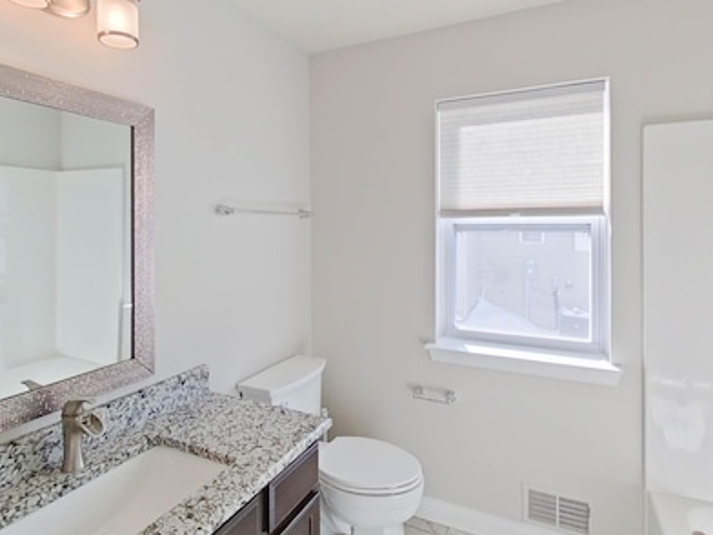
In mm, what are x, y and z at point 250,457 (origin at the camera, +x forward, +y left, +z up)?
(1287, 296, -522)

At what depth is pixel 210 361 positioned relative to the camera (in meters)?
1.82

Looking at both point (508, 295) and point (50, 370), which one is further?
point (508, 295)

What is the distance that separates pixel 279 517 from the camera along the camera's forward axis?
4.34 ft

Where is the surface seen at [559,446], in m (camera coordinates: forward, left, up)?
(2.02, -0.90, -0.78)

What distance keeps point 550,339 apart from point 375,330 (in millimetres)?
855

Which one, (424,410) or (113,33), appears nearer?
(113,33)

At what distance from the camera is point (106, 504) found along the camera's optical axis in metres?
1.24

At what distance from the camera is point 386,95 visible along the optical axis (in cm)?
222

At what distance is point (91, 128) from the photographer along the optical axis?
51.5 inches

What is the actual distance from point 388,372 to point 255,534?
1217 mm

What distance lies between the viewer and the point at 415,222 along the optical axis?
7.32ft

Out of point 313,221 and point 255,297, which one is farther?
point 313,221

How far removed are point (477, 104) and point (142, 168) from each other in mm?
1504

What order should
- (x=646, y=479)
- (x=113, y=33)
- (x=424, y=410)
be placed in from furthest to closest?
(x=424, y=410), (x=646, y=479), (x=113, y=33)

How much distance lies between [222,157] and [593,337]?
1.80 meters

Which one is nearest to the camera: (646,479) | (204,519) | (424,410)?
(204,519)

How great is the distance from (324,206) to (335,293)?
49 cm

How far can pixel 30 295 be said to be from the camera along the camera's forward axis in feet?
3.99

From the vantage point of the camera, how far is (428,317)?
2.24 m

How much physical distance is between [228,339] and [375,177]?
1088 mm

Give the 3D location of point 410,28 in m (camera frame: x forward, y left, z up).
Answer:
(2.08, -0.27, 1.20)

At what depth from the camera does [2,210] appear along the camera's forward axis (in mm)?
1131
